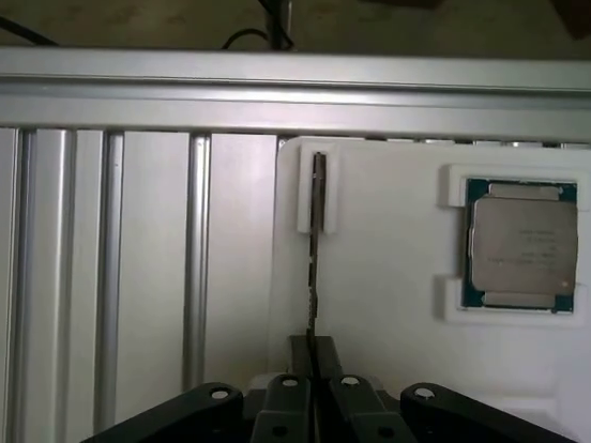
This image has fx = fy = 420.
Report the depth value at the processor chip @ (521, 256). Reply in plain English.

Maybe 0.169 metres.

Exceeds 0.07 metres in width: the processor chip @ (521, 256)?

No.

